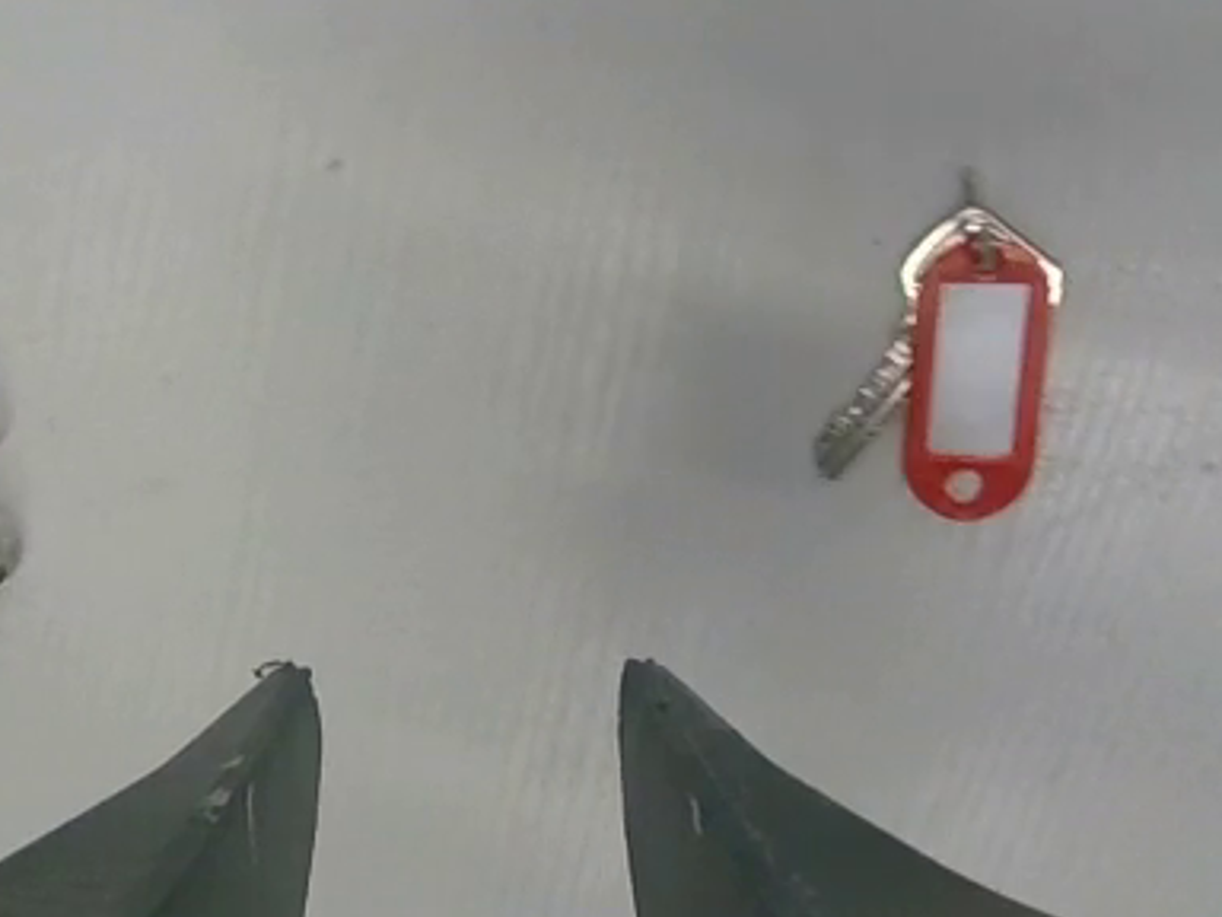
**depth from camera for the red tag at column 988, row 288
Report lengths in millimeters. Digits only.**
214

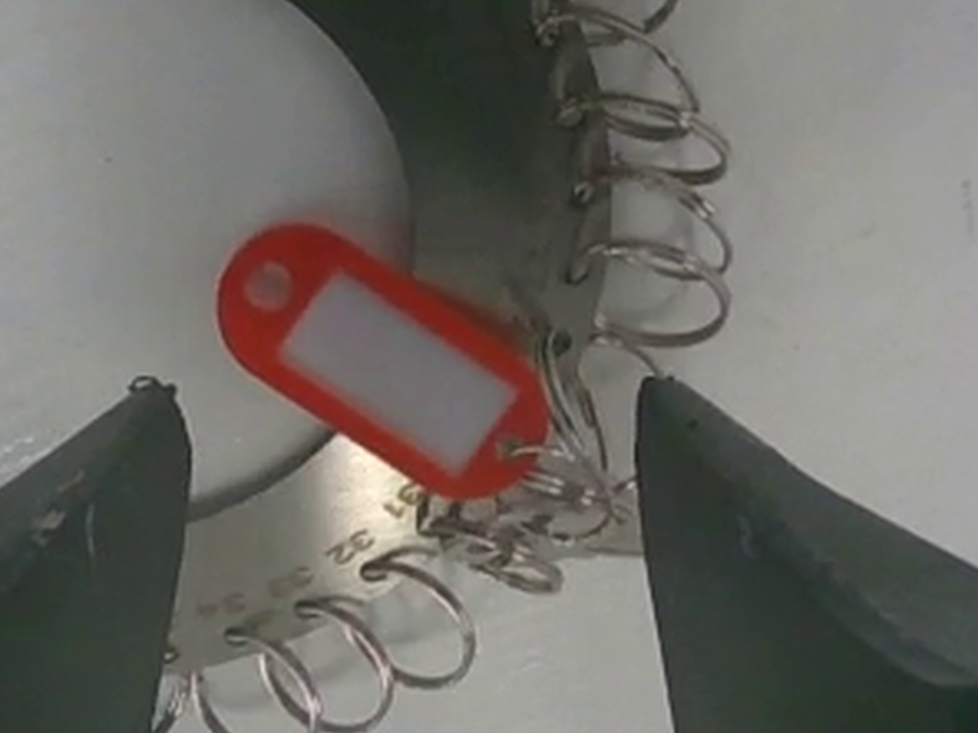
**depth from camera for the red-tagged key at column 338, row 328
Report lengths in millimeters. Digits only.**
170

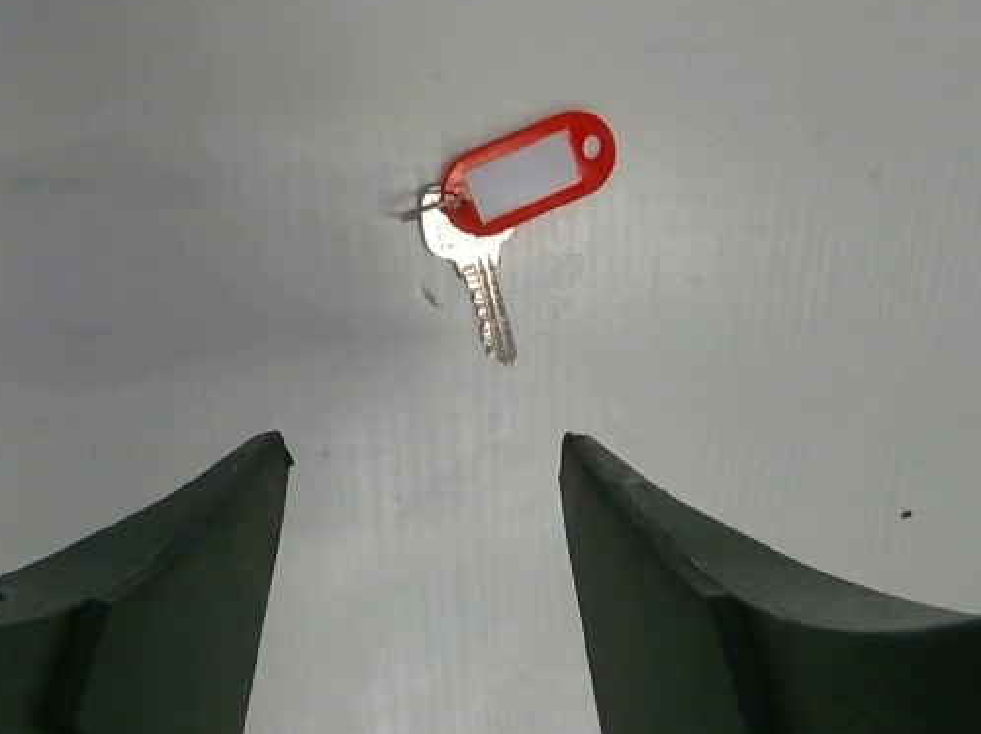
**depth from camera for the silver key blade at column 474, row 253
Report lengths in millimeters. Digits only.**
203

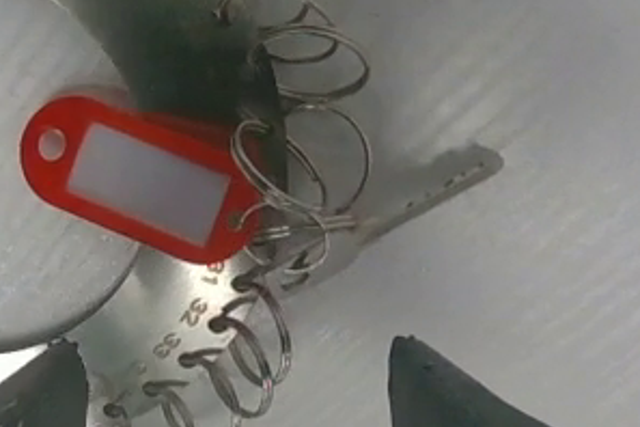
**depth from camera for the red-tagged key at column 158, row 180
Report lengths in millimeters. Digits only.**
165

